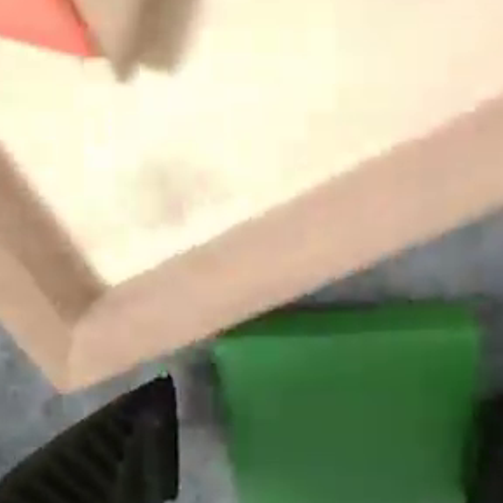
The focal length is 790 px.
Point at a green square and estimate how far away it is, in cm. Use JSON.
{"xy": [350, 402], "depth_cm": 11.6}
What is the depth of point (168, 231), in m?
0.111
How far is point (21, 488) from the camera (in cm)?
9.8
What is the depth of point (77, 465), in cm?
10.3
